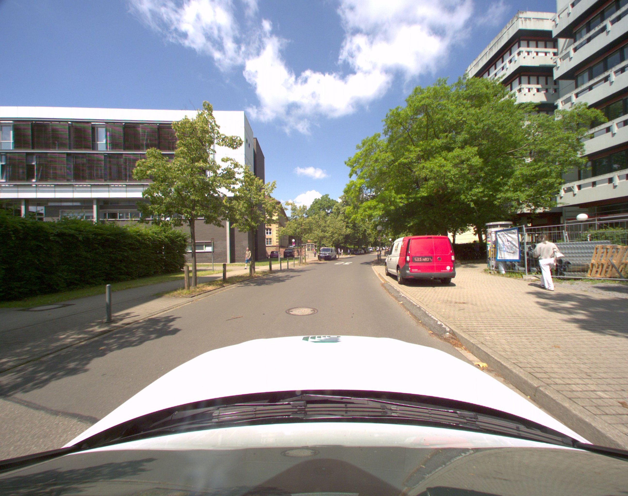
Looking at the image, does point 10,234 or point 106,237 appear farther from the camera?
point 106,237

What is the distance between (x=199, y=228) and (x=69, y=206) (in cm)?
1442

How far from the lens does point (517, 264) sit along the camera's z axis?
9.82 m

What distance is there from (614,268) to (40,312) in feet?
58.1

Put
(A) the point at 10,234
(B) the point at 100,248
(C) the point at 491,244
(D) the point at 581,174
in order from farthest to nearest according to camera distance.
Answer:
(D) the point at 581,174
(C) the point at 491,244
(B) the point at 100,248
(A) the point at 10,234

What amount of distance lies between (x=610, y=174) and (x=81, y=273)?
3800 cm

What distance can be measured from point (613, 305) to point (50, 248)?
16555 mm

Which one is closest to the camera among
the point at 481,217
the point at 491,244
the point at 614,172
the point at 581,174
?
the point at 491,244

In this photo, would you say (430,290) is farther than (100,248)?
No

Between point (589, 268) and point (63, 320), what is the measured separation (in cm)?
1589

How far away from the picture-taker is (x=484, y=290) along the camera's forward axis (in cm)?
717

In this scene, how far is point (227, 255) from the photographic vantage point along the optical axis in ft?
88.5

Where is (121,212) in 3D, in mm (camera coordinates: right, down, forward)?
(-22652, -3877, 26961)

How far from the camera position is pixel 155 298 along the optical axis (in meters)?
7.53

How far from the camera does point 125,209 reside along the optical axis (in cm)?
2692

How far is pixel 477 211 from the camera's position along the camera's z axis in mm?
18709

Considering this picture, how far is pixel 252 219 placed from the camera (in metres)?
14.5

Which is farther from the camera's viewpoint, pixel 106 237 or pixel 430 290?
pixel 106 237

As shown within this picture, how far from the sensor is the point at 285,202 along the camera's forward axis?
15705 mm

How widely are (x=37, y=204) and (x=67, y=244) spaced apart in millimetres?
29928

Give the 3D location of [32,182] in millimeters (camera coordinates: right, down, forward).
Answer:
(-30664, -6788, 25240)

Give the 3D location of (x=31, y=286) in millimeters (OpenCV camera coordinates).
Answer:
(-9528, 1298, 7809)

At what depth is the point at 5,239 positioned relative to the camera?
7010 mm
